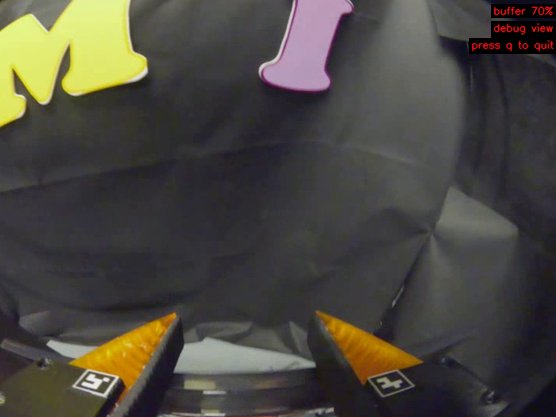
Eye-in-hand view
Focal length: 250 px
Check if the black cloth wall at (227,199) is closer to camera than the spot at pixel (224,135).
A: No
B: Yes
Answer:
A: No
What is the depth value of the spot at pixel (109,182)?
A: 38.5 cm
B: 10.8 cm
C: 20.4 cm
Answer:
A: 38.5 cm
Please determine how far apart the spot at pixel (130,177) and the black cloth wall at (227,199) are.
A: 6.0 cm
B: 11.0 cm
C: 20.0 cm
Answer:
C: 20.0 cm
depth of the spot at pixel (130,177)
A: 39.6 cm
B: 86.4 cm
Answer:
A: 39.6 cm
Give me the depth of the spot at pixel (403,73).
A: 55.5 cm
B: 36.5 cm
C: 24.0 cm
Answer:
B: 36.5 cm
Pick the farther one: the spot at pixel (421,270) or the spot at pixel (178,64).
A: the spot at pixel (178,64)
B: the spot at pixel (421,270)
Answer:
B: the spot at pixel (421,270)
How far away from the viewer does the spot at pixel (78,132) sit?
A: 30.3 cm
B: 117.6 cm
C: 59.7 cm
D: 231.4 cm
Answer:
A: 30.3 cm
